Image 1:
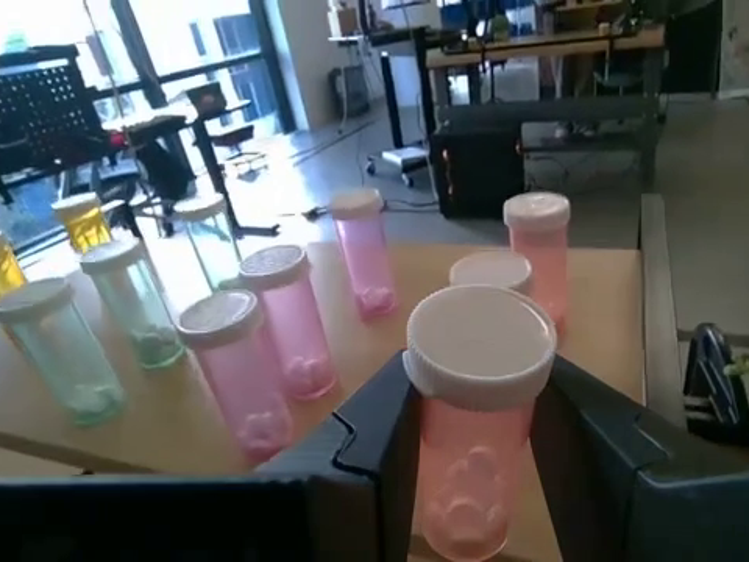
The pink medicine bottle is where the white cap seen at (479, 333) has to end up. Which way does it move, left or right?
left

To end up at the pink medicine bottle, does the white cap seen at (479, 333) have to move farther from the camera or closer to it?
farther

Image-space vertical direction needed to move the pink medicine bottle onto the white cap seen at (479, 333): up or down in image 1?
down

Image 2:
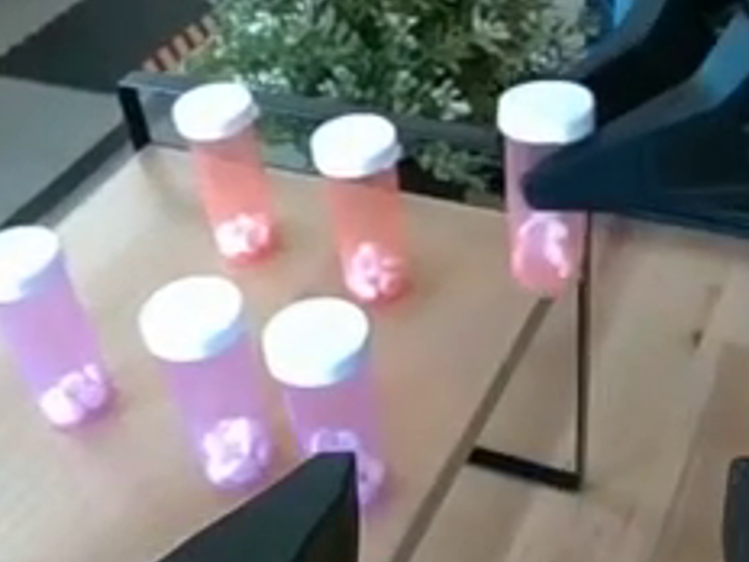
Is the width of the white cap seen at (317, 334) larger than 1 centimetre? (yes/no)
yes

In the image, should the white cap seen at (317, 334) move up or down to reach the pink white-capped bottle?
up

